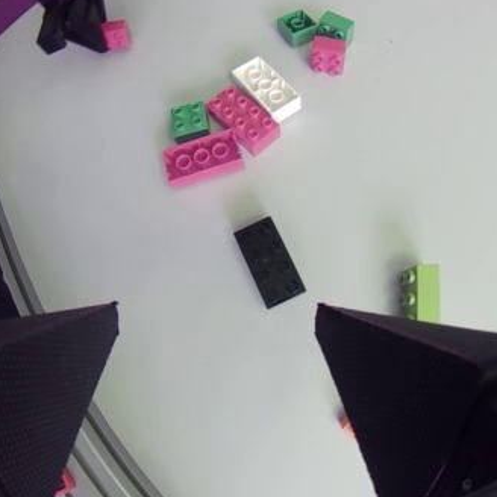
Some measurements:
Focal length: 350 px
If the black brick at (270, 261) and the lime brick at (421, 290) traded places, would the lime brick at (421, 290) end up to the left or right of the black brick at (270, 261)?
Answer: left
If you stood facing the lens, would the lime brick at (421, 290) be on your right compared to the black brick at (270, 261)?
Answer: no
